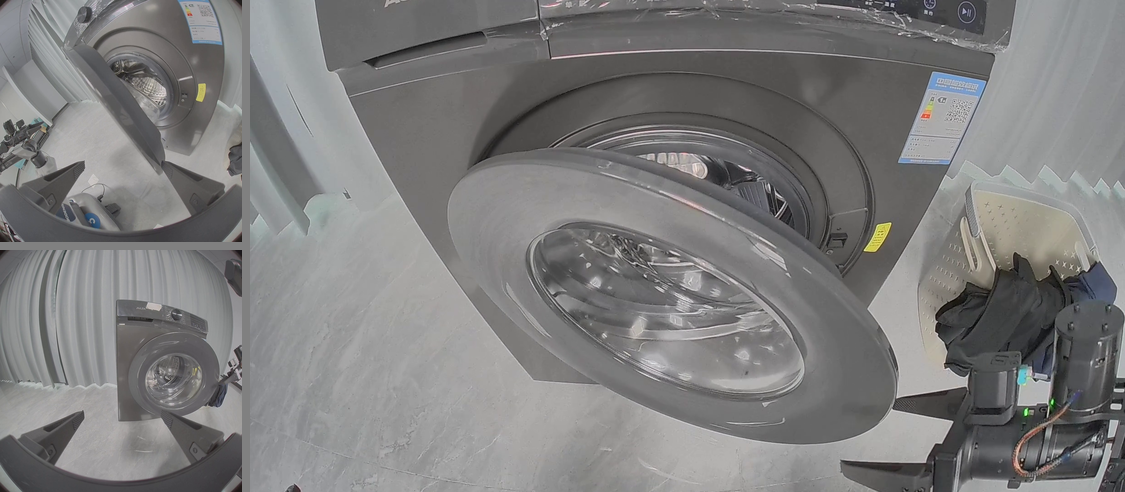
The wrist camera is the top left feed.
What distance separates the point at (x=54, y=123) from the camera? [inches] 94.2 in.
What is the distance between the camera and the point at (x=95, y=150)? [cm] 84.5 cm.
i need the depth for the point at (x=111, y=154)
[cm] 72.7 cm.
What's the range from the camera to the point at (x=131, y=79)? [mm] 599 mm.
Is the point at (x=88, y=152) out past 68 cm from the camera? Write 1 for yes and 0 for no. 1
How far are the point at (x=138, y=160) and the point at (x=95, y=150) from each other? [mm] 486 mm.
